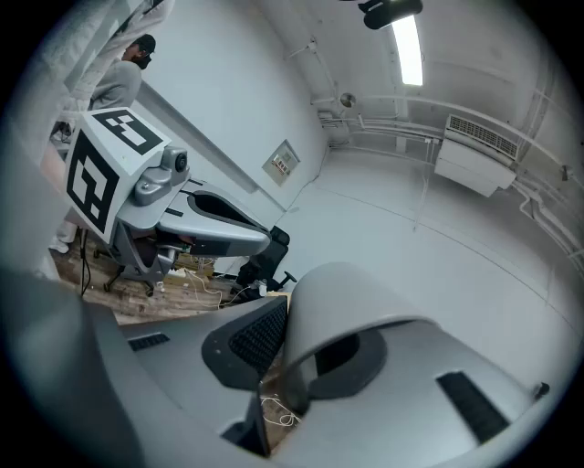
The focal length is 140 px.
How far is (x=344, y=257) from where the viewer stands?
63.55 inches

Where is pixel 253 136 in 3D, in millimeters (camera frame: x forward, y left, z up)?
(1367, 467, 1068)

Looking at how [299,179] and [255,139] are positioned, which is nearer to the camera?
[255,139]

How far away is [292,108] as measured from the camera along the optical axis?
1491 millimetres

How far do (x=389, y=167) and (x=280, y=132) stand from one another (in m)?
1.655

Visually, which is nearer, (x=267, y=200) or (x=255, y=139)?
(x=255, y=139)

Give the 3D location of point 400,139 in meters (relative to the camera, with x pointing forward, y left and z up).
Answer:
(1.449, -1.506, 1.282)

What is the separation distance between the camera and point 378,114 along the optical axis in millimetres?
1319

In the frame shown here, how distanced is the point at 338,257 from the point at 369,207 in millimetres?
774

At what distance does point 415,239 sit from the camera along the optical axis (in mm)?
1275

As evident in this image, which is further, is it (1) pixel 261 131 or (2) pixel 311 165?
(2) pixel 311 165

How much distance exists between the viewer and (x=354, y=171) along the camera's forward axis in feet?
6.577

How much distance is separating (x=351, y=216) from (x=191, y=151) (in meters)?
2.023

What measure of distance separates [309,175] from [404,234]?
1.670 m

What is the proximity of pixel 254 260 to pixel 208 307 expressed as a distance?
0.680 m

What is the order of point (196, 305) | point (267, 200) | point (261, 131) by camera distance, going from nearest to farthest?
1. point (196, 305)
2. point (261, 131)
3. point (267, 200)

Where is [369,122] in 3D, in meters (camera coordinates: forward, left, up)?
(1.458, -1.029, 1.477)

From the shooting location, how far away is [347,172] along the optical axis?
2.065 m

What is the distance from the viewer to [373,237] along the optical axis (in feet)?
5.029

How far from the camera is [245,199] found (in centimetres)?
170.2

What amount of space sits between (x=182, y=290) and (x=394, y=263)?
2.266m

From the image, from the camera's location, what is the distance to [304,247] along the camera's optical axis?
6.301 feet

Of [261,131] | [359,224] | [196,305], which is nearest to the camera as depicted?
[196,305]
